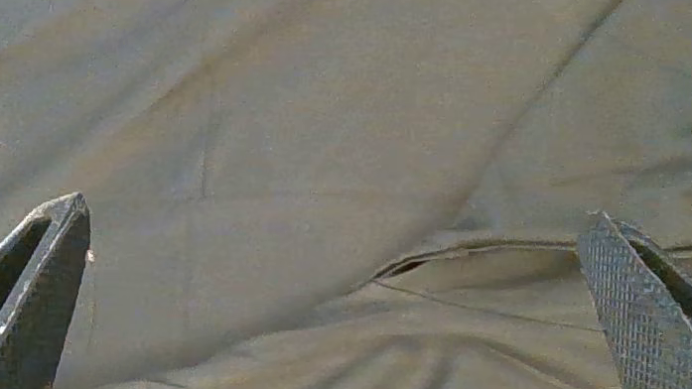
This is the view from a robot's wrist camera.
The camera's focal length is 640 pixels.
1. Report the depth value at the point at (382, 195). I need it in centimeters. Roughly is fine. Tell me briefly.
Depth: 26 cm.
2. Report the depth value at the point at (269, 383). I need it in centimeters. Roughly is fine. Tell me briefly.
Depth: 26 cm.
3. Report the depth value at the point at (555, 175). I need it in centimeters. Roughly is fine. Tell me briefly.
Depth: 23 cm.
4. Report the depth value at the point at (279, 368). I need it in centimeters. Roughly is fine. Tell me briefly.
Depth: 26 cm.
